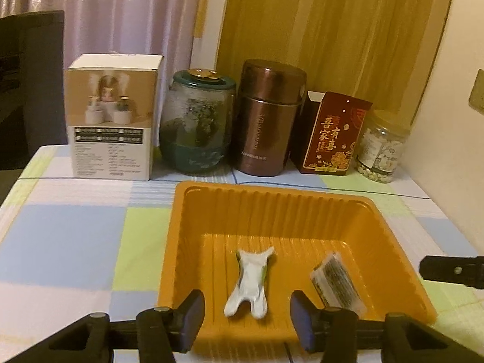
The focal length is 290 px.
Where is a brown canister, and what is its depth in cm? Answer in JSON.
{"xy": [270, 88], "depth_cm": 43.6}
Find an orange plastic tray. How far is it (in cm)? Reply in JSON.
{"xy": [216, 219], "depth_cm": 38.0}
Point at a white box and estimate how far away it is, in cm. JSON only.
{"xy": [109, 90], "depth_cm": 34.3}
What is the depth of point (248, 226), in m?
0.391
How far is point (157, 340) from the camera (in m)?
0.080
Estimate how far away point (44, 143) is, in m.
0.579
